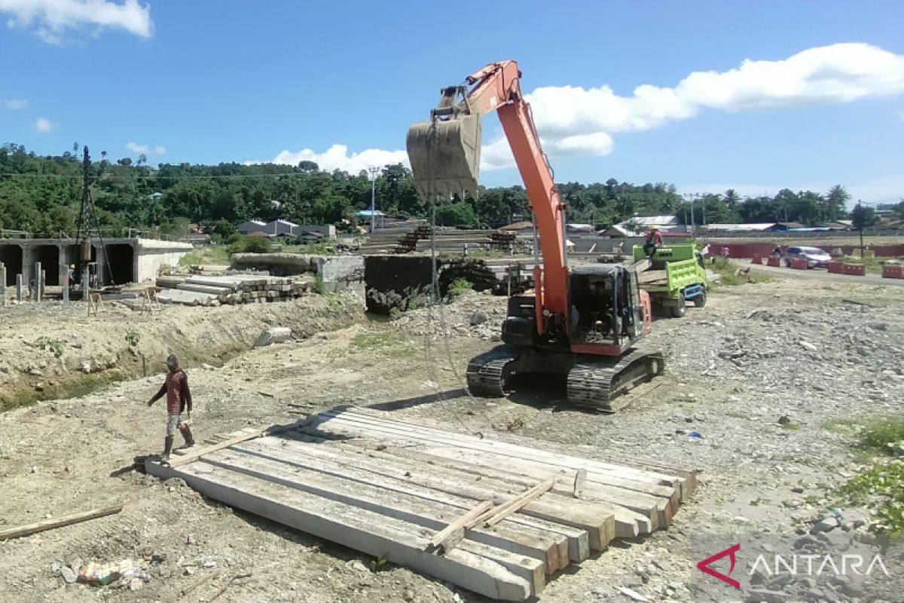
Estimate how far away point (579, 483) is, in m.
5.656
